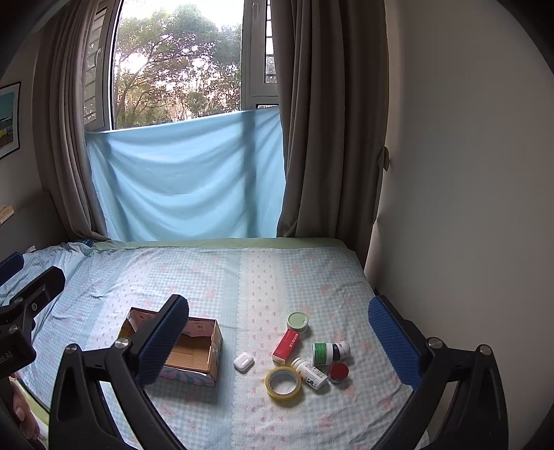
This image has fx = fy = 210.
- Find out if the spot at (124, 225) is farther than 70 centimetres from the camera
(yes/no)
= yes
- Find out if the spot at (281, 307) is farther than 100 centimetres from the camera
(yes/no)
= no
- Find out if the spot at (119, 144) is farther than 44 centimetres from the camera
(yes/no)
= yes
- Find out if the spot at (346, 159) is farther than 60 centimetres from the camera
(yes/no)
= yes
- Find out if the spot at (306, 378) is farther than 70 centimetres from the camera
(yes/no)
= no
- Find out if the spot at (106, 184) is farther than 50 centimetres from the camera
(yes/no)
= yes
